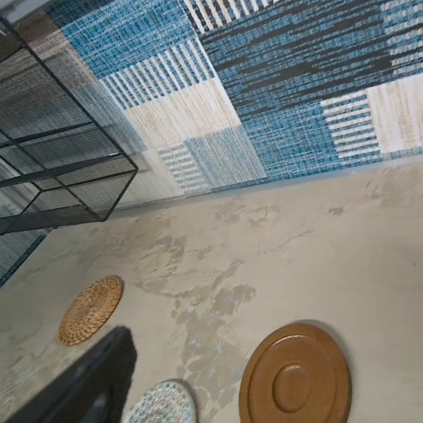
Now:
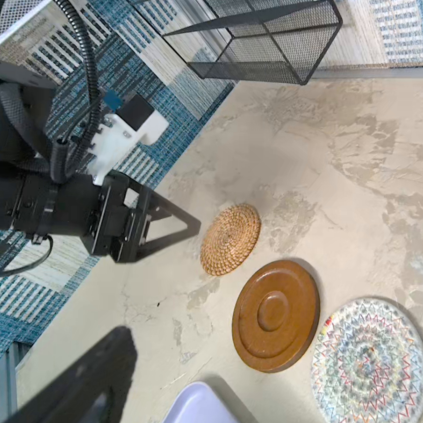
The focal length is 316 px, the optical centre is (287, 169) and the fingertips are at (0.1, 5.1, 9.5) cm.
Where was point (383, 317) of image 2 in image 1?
[164, 395]
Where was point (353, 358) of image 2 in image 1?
out of view
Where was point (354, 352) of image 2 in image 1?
out of view
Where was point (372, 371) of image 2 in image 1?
out of view
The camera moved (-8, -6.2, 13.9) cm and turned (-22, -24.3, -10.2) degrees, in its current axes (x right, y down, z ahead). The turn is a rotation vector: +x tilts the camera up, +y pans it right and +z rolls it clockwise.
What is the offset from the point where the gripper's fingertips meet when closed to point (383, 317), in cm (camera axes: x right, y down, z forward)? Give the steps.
Same point in image 1: (164, 395)
Lens distortion: small
With the camera's turn undone = (164, 395) rotated by (22, 24.3, 10.2) degrees = (292, 227)
Disparity in x = 292 - 383 = -91 px
Pixels from centre = 292 - 287 = 5 px
Depth = (focal length * move right - pixels from centre * move ahead) / disparity = (316 * (-8) - 5 * 13.9) / (-91) = (-2528 - 69.5) / (-91) = -2597.5 / (-91) = 28.5 cm
Right of the camera ~ 8.7 cm
Down from the camera ~ 12.5 cm
From the fingertips = (right, down, depth) - fingertips = (8.7, 12.5, 28.5) - (0.1, 5.1, 9.5) = (8.6, 7.4, 19.0) cm
Between the fingers? no
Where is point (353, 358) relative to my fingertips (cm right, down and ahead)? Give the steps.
Same point in image 1: out of view, so can't triangulate
Estimated depth ~ 28.5 cm
Right of the camera ~ 6.0 cm
Down from the camera ~ 16.0 cm
From the fingertips = (right, down, depth) - fingertips = (6.0, 16.0, 28.5) - (0.1, 5.1, 9.5) = (5.9, 10.9, 19.0) cm
Between the fingers? no
